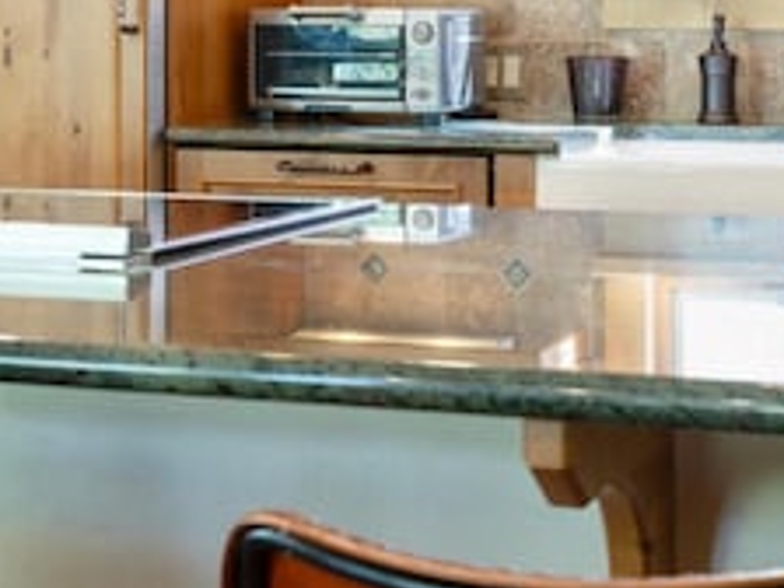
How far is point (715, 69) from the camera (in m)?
4.230
